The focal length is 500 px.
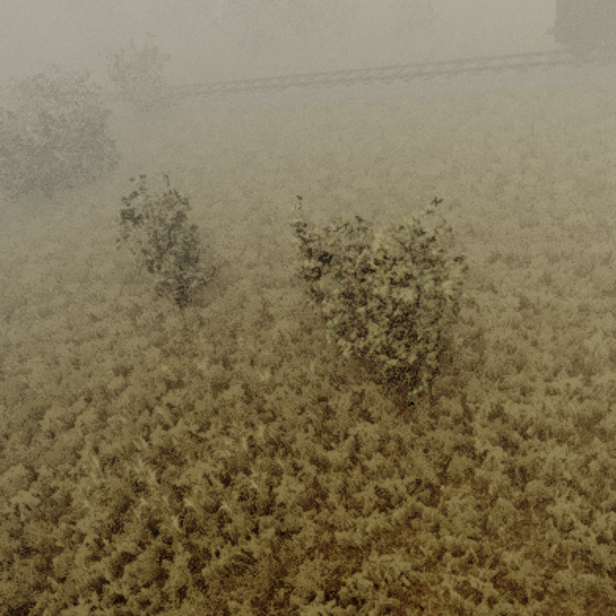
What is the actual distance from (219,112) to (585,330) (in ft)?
74.6

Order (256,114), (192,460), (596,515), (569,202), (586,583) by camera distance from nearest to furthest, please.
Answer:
(586,583) < (596,515) < (192,460) < (569,202) < (256,114)

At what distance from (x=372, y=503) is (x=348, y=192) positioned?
10811mm

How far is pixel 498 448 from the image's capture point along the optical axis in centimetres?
794

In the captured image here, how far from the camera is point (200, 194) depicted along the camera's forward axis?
19.9 meters

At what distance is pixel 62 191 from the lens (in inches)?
914

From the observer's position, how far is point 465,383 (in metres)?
9.23

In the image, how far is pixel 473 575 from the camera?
7131mm

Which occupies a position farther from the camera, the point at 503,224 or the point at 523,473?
the point at 503,224

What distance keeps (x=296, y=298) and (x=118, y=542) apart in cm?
641

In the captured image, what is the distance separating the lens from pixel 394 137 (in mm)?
19570

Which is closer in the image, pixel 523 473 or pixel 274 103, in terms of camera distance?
pixel 523 473

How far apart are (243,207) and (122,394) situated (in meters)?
8.35

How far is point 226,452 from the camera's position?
9402 millimetres

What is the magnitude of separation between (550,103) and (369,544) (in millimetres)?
17641

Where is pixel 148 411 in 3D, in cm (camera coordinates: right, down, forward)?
(-336, 222, 1103)

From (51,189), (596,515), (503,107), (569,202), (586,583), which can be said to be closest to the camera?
(586,583)

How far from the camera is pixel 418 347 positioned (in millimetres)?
9085

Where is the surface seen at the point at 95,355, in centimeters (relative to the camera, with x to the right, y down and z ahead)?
(-539, 121, 1328)

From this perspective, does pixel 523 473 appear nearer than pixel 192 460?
Yes

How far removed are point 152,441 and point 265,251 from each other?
6.93m

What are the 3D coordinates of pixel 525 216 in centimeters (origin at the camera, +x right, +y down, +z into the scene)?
(596, -249, 1338)
